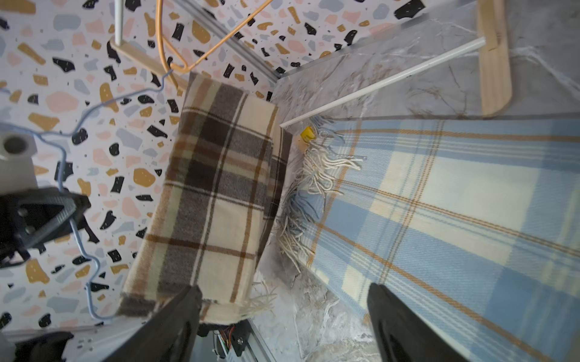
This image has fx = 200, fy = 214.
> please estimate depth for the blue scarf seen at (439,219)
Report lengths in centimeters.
27.2 centimeters.
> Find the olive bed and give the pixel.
Not visible.
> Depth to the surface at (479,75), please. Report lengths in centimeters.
30.0 centimeters.
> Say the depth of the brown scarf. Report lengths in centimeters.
34.0 centimeters.
